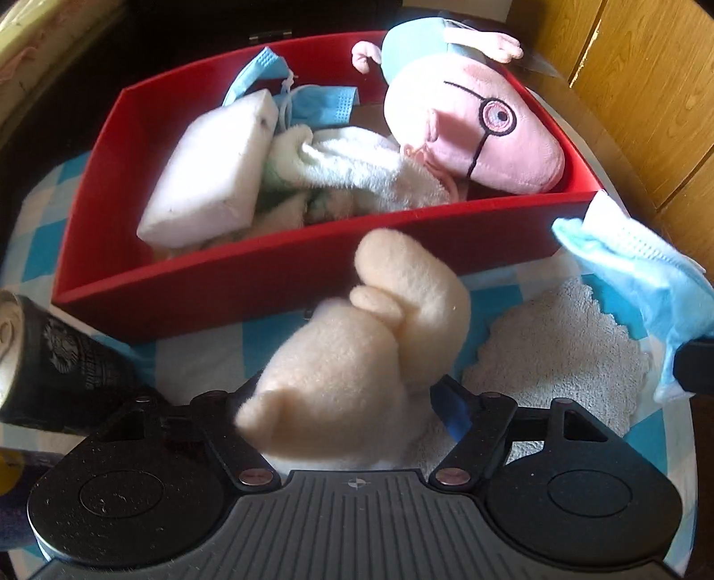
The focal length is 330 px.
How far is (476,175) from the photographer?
0.532ft

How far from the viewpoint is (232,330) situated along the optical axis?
0.176 metres

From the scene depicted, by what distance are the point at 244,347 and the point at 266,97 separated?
5.69 inches

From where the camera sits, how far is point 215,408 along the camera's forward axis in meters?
0.087

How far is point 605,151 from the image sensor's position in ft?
1.788

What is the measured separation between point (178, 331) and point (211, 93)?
18.0cm

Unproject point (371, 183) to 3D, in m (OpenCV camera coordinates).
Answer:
(0.007, -0.053, 0.145)

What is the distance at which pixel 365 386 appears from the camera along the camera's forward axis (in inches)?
3.58

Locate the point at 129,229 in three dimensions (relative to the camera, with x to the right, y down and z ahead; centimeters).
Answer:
(-14.5, -4.6, 17.4)

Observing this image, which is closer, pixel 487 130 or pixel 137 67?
pixel 487 130

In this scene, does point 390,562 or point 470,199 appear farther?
point 470,199

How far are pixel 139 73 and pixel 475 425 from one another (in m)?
0.791

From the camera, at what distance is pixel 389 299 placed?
0.105 metres

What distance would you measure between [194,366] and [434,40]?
24.2 centimetres

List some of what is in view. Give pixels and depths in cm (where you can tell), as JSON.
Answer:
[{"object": "black cup", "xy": [58, 357]}, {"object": "mask", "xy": [633, 277]}, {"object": "cream plush toy", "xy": [370, 348], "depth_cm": 9.4}, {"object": "pink pig plush", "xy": [472, 130], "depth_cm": 14.2}, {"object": "white sponge", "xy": [209, 169], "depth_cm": 13.9}, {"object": "red box", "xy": [267, 277], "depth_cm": 13.9}]

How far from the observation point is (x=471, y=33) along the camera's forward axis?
0.143m

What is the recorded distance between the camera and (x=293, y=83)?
0.211 meters

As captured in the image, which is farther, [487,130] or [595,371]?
[595,371]
